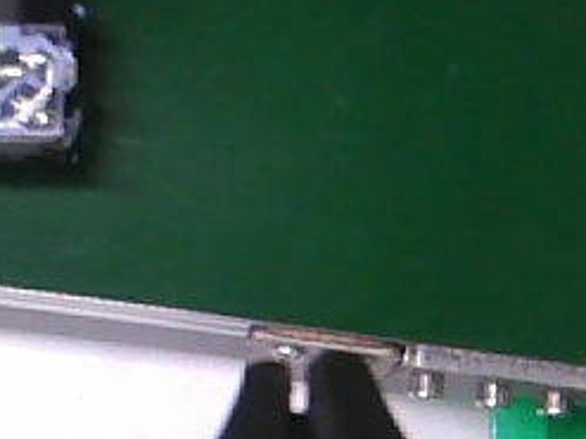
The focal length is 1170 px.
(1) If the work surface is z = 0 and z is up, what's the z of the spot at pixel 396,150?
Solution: It's 6.7 cm up.
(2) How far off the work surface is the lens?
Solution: The camera is at 31.3 cm.
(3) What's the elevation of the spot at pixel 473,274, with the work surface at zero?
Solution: It's 6.7 cm up.
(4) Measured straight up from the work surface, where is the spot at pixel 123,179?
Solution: It's 6.6 cm up.
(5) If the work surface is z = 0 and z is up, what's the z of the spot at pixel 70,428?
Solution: Its height is 0.0 cm.
